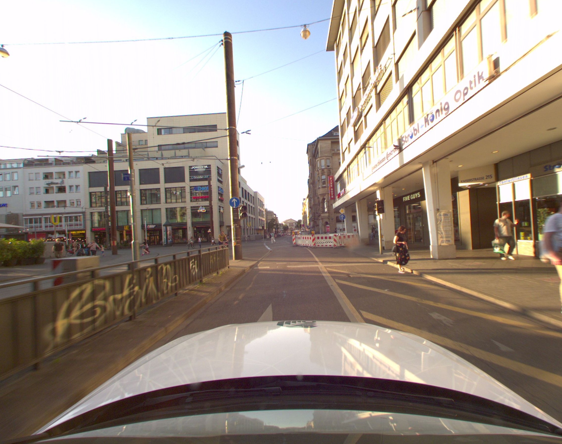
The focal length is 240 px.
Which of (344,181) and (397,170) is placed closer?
(397,170)

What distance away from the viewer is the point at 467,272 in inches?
269

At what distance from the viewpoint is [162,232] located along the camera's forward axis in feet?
174

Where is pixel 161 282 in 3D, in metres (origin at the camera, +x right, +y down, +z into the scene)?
(-2.44, 1.23, 5.00)

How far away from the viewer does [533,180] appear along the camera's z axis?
890 centimetres

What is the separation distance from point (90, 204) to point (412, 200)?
6346cm

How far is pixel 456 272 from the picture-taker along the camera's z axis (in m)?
6.92

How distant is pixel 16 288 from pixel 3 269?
897cm

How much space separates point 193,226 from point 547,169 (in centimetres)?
5506

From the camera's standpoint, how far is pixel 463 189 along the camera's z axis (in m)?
12.7

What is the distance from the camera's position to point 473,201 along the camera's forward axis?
40.3 feet

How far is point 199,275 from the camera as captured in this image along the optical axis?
6756 millimetres

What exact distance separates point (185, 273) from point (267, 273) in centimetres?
355

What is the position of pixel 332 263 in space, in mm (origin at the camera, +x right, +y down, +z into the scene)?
(2366, 1888, 10842)

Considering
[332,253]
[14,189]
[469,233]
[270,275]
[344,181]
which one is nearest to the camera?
[270,275]

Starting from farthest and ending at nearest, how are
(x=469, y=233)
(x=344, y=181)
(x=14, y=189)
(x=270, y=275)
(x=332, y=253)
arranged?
1. (x=14, y=189)
2. (x=344, y=181)
3. (x=332, y=253)
4. (x=469, y=233)
5. (x=270, y=275)

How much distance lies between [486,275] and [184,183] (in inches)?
2137

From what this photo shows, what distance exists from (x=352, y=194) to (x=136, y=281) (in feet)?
57.9

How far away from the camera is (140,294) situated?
4.26m

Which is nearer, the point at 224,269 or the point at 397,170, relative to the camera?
the point at 224,269

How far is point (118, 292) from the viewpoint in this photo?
3.78 meters

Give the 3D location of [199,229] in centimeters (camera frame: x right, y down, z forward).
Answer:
(-2168, 203, 6511)

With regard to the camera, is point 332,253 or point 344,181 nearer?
point 332,253
